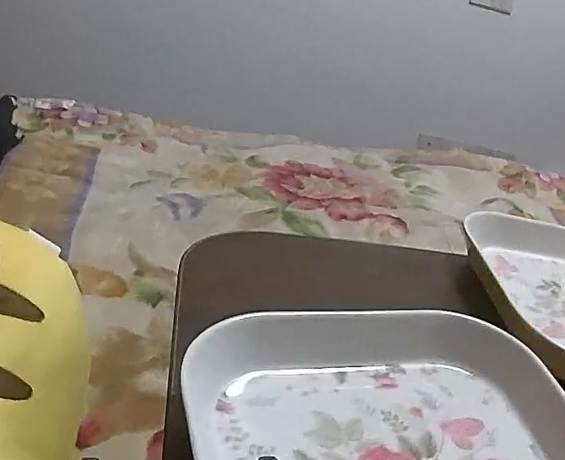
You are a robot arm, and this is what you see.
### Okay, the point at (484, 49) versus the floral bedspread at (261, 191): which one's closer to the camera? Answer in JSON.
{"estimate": "floral bedspread at (261, 191)"}

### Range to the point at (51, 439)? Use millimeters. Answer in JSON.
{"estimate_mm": 386}

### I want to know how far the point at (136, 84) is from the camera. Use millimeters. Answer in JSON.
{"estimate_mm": 2034}

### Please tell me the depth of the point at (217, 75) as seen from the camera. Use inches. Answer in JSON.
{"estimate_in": 80.9}

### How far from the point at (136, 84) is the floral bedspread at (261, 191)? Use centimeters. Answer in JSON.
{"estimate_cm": 114.1}

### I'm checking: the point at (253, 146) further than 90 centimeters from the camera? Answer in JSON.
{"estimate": true}

